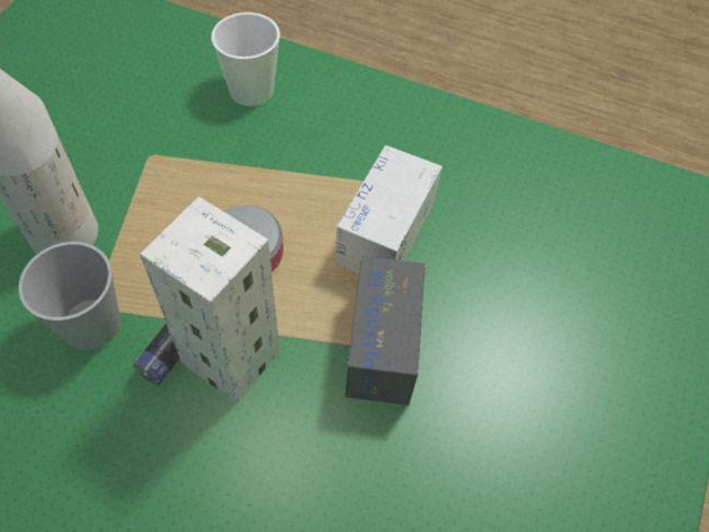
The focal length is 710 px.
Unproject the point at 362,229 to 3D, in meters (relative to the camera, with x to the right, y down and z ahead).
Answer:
(0.008, -0.036, 0.724)

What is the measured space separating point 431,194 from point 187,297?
333 mm

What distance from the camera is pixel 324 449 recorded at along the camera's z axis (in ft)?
2.22

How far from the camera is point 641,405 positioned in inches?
28.20

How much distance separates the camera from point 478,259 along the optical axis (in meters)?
0.80

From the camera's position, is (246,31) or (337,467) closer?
(337,467)

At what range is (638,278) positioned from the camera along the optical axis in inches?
31.27

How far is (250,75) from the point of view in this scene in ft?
2.81

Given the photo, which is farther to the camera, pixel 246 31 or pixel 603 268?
pixel 246 31

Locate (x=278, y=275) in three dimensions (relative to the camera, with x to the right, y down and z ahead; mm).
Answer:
(-83, 10, 776)

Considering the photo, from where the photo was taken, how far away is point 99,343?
0.71m

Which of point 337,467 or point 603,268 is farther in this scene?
point 603,268

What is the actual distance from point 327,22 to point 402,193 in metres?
1.78

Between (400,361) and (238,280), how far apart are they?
0.18 meters

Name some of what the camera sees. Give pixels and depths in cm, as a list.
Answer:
- bottle (13, 139): 61.6 cm
- box (387, 210): 73.9 cm
- cup (247, 41): 89.6 cm
- battery (157, 357): 68.4 cm

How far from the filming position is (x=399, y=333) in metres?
0.66

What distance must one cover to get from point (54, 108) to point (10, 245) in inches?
8.33

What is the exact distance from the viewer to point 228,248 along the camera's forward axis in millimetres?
547
